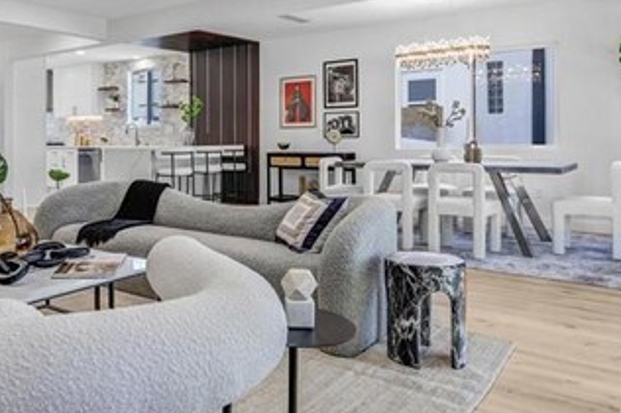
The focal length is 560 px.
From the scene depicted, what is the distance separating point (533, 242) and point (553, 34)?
225cm

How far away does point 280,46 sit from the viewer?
769 cm

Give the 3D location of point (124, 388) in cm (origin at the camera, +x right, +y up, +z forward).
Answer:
(-23, -22, 70)

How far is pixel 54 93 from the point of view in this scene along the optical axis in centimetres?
1056

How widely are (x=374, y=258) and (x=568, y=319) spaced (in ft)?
4.45

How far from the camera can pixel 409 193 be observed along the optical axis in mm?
5063

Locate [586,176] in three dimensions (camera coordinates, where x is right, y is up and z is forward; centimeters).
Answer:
(269, 36, 638)

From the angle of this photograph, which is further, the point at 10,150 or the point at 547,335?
the point at 10,150

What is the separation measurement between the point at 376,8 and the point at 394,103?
4.36 feet

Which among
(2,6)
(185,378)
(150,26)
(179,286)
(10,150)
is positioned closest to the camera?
(185,378)

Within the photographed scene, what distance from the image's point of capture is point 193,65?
327 inches

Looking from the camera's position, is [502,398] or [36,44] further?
[36,44]

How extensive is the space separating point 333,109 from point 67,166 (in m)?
4.45

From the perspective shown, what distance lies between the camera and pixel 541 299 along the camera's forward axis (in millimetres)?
3915

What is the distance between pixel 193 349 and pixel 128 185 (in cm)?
328

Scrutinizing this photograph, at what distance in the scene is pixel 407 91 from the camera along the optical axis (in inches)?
278

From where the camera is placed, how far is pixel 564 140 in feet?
21.0

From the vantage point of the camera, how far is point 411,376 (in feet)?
8.62

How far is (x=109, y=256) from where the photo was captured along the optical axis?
2613mm

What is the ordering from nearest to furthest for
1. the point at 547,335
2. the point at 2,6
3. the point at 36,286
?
the point at 36,286, the point at 547,335, the point at 2,6

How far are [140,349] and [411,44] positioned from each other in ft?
21.5

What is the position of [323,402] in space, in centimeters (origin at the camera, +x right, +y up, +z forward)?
(2, -73, 232)

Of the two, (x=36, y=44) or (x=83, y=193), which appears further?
(x=36, y=44)
